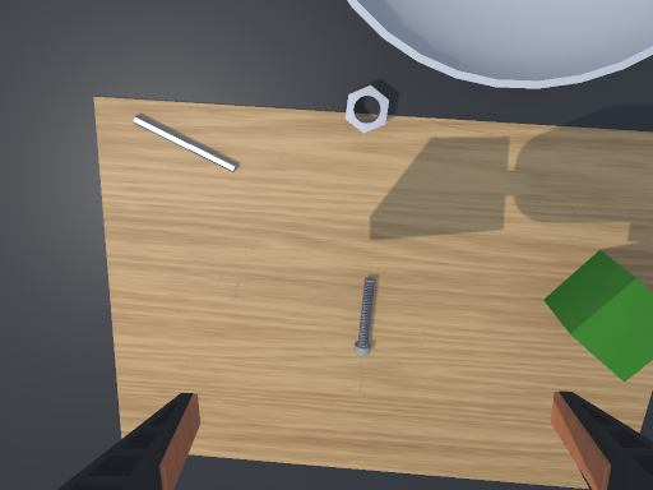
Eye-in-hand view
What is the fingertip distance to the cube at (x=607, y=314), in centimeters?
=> Around 14.3 centimeters
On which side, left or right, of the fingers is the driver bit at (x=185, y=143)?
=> Left
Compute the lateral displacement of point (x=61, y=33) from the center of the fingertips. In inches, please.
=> Left: 5.7 inches
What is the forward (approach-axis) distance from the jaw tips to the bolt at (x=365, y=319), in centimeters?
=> Around 12.2 centimeters
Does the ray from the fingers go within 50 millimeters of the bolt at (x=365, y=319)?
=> Yes
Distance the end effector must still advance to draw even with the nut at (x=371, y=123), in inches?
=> Around 4.5 inches
